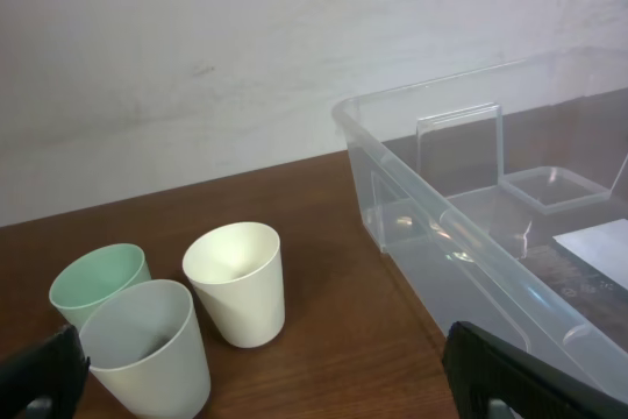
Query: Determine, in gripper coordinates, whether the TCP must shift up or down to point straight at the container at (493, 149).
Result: Down.
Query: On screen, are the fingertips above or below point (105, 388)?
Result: Above.
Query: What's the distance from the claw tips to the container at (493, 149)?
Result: Approx. 41.3 cm.
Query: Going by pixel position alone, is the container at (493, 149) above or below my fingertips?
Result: Above.
